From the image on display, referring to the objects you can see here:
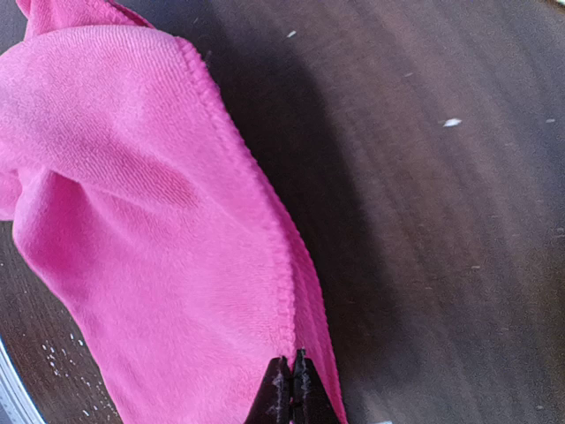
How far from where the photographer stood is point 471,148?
0.104 m

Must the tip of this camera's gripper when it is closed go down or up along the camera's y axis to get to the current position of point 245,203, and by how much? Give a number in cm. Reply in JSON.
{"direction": "up", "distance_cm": 5.7}

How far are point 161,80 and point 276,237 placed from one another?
0.072 m

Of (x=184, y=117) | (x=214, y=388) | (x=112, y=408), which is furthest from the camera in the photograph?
(x=112, y=408)

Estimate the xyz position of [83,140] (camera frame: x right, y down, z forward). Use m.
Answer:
(-0.091, -0.031, 0.110)

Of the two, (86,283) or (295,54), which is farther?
(86,283)

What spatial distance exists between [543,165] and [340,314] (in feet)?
0.367

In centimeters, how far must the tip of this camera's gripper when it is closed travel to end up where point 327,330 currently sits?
2.5

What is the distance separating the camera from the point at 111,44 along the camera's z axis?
9.8cm

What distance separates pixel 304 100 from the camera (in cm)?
11.8

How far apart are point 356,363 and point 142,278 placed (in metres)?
0.105

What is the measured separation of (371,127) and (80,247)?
0.156 metres

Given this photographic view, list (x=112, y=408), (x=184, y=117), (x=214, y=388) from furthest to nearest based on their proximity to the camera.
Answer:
(x=112, y=408)
(x=214, y=388)
(x=184, y=117)

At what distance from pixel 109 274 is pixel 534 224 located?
203 mm

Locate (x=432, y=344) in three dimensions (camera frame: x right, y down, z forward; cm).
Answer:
(6.3, 5.8, 11.0)

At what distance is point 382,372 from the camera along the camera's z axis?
0.376 ft

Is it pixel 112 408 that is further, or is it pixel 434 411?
pixel 112 408

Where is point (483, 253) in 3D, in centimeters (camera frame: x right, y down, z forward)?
(8.1, 1.8, 10.4)

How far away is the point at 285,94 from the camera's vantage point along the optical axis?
119 millimetres

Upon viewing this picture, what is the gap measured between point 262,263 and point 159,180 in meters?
0.053

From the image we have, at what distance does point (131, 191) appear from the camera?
0.114 metres

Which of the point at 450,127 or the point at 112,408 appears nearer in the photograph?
the point at 450,127

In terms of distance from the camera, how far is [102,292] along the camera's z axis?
136 millimetres

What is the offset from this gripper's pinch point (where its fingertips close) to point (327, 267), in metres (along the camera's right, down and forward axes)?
(0.015, -0.032, 0.026)

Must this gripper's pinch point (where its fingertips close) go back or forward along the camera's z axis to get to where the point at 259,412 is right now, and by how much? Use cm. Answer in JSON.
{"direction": "back", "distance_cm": 3.1}

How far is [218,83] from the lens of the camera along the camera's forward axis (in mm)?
126

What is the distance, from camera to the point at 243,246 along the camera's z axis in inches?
4.34
